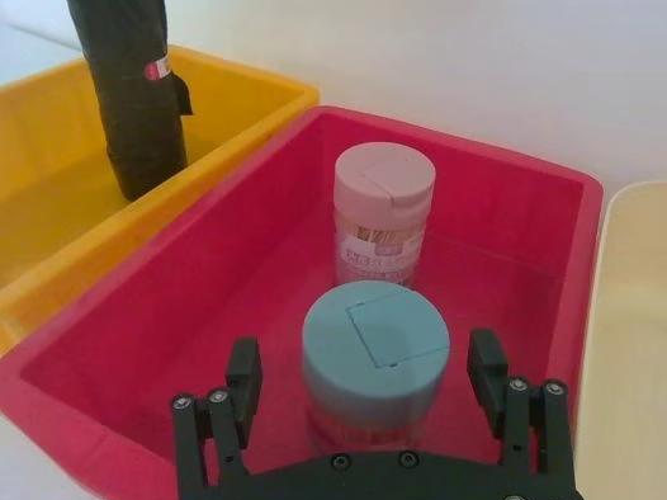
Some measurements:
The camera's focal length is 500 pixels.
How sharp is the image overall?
Slightly soft and a bit hazy
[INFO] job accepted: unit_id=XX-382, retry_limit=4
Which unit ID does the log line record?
XX-382
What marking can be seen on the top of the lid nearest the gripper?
Thin lines on it outline a flap that reaches the lid's edge.
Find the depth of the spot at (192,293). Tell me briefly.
Looks like 246 mm.
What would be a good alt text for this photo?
A black gripper reaches toward two lidded plastic containers in a red bin, with other bins on either side.
